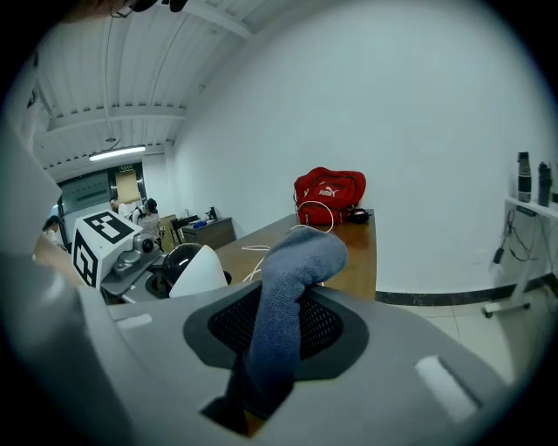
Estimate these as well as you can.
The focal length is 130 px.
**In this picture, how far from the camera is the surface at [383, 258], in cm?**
Roughly 71.6 cm from the viewpoint.

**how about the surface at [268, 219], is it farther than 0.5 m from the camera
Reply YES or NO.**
YES

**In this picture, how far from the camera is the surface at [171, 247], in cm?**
About 282.6 cm from the camera.

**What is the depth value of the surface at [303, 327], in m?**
0.081 m or so.

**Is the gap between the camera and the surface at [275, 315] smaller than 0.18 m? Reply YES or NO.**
YES

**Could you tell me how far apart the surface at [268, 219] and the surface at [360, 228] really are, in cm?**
approx 88.2 cm

